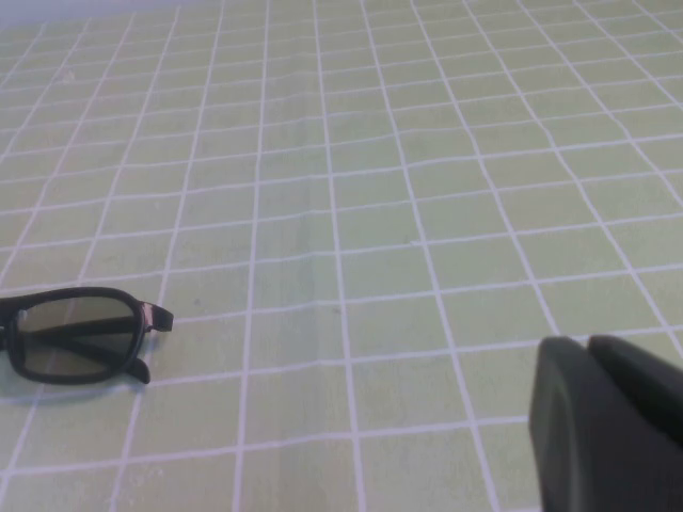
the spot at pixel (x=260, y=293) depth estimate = 36.8 cm.
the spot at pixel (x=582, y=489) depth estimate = 7.2 cm.
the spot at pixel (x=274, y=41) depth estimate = 64.1 cm.
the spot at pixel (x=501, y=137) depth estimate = 47.0 cm.
